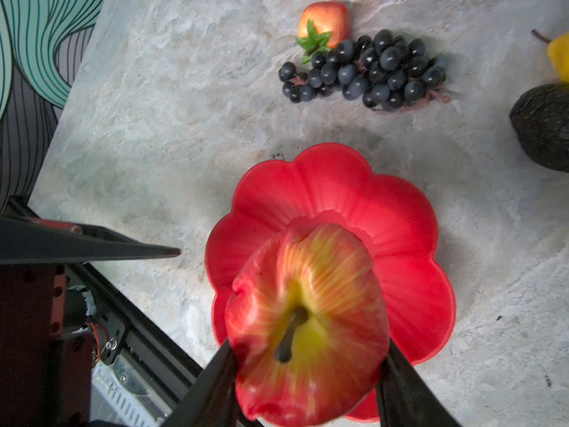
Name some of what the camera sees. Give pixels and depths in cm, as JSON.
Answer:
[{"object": "red apple", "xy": [307, 314], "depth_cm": 7.6}]

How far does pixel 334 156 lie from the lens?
0.241 metres

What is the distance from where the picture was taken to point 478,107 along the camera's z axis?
0.756ft

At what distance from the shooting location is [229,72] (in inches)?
14.15

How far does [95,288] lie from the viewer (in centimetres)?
43.2

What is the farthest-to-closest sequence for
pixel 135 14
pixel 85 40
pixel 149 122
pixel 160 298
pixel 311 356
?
pixel 85 40 > pixel 135 14 > pixel 149 122 > pixel 160 298 > pixel 311 356

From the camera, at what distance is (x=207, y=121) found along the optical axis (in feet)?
1.210

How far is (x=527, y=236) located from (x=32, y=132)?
823mm

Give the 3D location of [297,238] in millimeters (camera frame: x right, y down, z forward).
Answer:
(5, 8, 82)

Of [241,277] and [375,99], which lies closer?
[241,277]

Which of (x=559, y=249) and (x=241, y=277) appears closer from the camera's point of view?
(x=241, y=277)

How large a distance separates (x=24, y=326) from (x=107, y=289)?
32.2cm

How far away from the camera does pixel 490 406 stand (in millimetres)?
212

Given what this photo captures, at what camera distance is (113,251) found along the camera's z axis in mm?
128

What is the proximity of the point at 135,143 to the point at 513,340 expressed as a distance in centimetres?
55.8

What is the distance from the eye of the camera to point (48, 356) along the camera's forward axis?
15.3 cm

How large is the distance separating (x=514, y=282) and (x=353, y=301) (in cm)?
24.5

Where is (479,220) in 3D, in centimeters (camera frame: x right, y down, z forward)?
(19.8, 0.7, 22.4)
